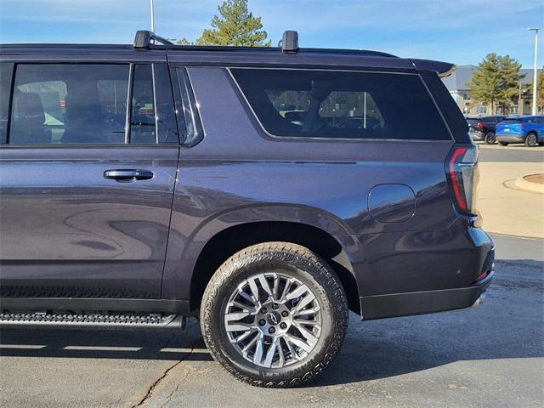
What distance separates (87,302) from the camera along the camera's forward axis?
3441 mm

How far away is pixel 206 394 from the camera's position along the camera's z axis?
11.2 ft

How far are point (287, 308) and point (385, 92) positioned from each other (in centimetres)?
153

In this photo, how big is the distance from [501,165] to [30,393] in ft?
58.4

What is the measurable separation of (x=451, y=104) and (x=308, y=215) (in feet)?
3.91

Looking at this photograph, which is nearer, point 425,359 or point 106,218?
point 106,218

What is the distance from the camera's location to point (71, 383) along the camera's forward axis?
11.6ft

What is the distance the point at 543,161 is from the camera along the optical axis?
19953 mm

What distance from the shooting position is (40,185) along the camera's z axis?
10.9 feet

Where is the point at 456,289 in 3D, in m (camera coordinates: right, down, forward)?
(1.16, 0.54, 3.44)

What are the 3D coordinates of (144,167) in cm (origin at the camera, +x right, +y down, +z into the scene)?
(-78, -23, 333)

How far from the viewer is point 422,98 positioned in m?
3.51

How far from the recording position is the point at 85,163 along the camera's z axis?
3340 millimetres

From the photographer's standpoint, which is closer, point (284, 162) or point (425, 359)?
point (284, 162)

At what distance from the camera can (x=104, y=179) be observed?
10.9 ft

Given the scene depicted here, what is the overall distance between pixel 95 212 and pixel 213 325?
1.00m

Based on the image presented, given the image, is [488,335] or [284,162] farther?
[488,335]

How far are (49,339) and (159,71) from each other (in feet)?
7.61

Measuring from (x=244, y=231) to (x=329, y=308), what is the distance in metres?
0.72

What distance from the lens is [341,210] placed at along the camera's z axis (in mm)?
3293

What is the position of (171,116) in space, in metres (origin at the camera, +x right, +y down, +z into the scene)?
(-0.64, -0.56, 3.47)
